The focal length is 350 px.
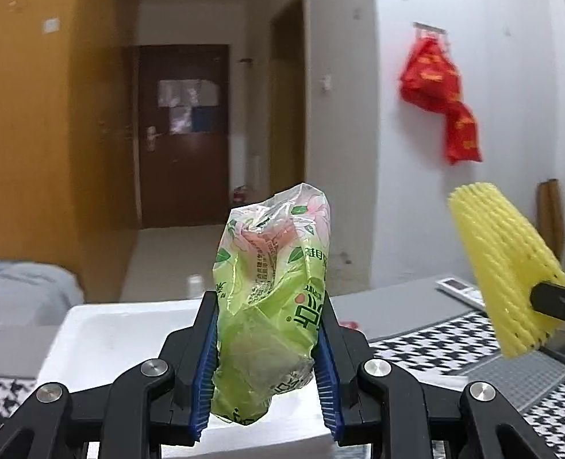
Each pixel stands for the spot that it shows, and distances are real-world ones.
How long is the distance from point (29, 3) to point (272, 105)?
2.074 metres

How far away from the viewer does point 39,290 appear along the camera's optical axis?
41.32 inches

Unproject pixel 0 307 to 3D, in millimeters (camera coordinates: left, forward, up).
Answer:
(951, 904, -283)

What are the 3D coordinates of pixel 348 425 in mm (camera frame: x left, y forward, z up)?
(-14, 67, -42)

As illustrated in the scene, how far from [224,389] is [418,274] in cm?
174.2

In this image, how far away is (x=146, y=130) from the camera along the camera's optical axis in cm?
350.1

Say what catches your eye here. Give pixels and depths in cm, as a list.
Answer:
- white foam box (123, 327): 27.2 cm
- green plastic tissue pack (270, 298): 9.7 cm

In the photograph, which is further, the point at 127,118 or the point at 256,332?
the point at 127,118

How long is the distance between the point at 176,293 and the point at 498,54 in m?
2.515

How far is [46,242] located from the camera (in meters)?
1.215

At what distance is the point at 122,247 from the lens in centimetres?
238.4

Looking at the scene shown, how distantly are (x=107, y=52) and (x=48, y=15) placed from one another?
85.8 cm

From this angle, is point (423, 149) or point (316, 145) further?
point (316, 145)

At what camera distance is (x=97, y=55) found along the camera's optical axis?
1.519 metres

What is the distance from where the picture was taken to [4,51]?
0.949 meters

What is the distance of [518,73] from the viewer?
5.357 feet

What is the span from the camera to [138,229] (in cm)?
352.6

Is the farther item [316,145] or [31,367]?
[316,145]
